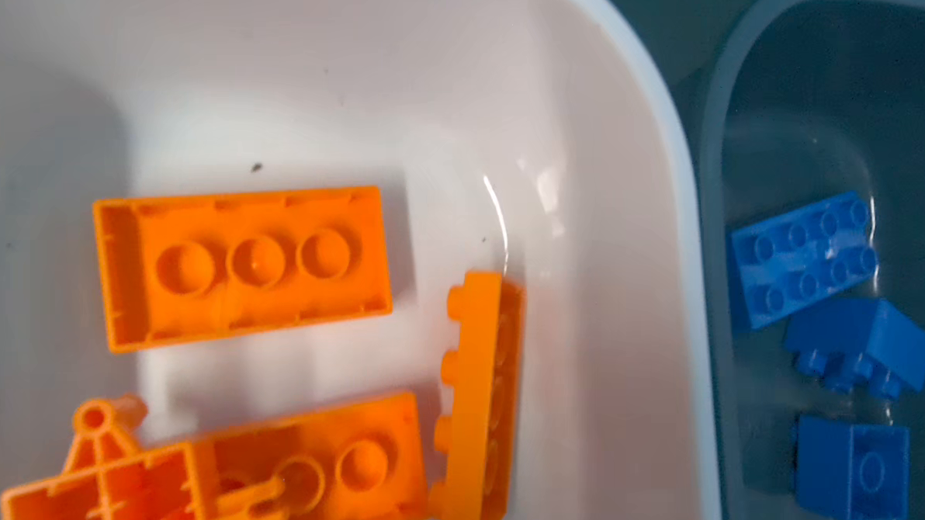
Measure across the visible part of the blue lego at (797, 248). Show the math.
Real span ≈ 3.0 cm
Endpoints: (785, 214), (816, 302)
Span in the image = √((816 - 785)² + (302 - 214)²) = 93 px
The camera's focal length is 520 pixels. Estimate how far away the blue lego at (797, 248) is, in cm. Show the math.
Depth = focal length · real span / span in the image = 520 · 3.0 / 93 = 16.8 cm
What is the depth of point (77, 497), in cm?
9.9
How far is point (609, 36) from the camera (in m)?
0.104
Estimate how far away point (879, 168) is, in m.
0.209
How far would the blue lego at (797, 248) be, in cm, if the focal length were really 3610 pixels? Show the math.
Depth = focal length · real span / span in the image = 3610 · 3.0 / 93 = 116.5 cm
